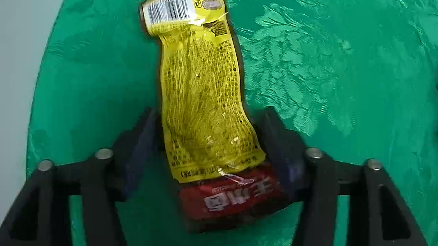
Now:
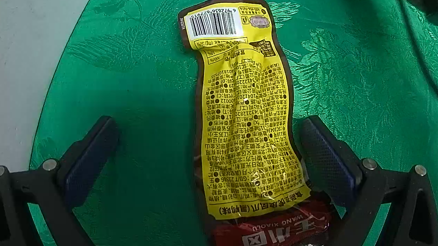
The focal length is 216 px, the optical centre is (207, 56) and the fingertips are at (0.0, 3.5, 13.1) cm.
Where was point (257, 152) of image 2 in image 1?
[210, 120]
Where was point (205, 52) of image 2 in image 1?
[163, 37]
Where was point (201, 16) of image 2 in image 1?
[157, 5]
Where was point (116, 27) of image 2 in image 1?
[87, 23]
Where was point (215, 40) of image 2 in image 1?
[170, 25]
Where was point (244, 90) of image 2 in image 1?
[196, 66]
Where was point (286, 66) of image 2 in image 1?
[236, 42]
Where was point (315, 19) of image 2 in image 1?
out of view
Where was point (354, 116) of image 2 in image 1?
[310, 85]
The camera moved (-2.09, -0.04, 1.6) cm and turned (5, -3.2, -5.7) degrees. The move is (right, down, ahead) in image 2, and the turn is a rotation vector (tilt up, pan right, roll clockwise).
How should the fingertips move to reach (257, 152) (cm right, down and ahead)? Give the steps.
Match in image 1: (210, 120)
Lens distortion: too large to triangulate
Estimated depth: about 9.3 cm
Right of the camera: about 2.4 cm
Down from the camera: about 4.5 cm
Offset = (right, down, depth) - fingertips = (2.4, 4.5, 9.3) - (0.0, 3.5, 13.1) = (2.4, 1.0, -3.8) cm
Between the fingers? maybe
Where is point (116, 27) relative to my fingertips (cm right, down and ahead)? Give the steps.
Match in image 1: (87, 23)
Lens distortion: too large to triangulate
Estimated depth: about 16.0 cm
Right of the camera: about -7.3 cm
Down from the camera: about -2.3 cm
Offset = (right, down, depth) - fingertips = (-7.3, -2.3, 16.0) - (0.0, 3.5, 13.1) = (-7.3, -5.8, 2.9) cm
Between the fingers? no
